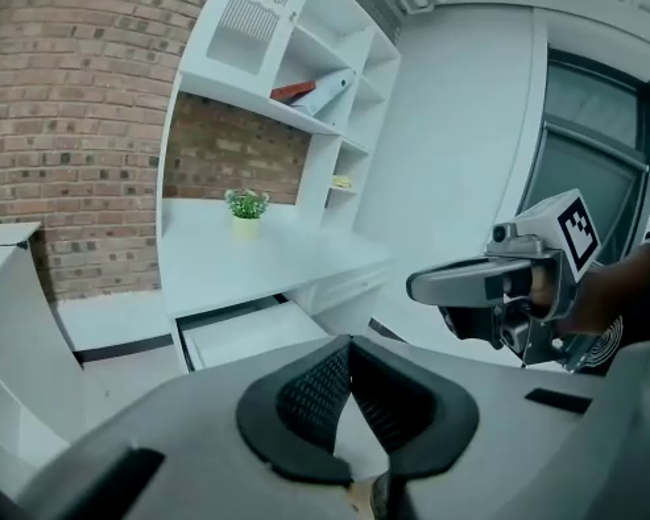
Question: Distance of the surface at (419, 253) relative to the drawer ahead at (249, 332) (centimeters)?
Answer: 110.8 centimeters.

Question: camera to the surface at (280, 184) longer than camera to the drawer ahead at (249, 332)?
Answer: Yep.

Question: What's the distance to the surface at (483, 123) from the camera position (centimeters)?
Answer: 79.8 centimeters.

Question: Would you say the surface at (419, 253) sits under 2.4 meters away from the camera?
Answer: Yep.

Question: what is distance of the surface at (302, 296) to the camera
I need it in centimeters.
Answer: 67.4 centimeters.

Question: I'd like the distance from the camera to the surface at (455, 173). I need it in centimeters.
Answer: 98.2 centimeters.

